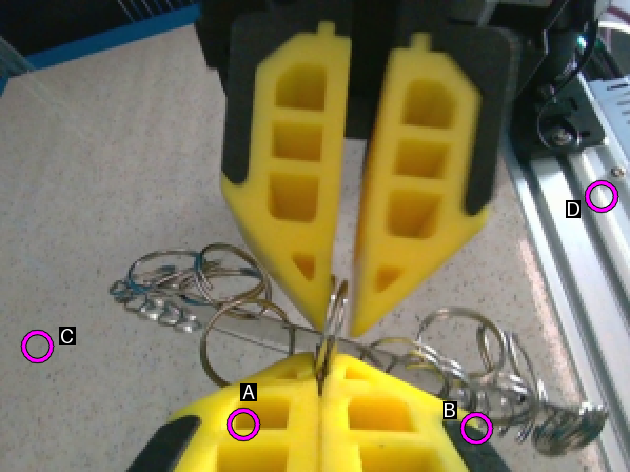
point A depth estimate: 0.072 meters
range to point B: 0.061 meters
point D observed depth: 0.305 meters
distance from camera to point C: 0.383 meters
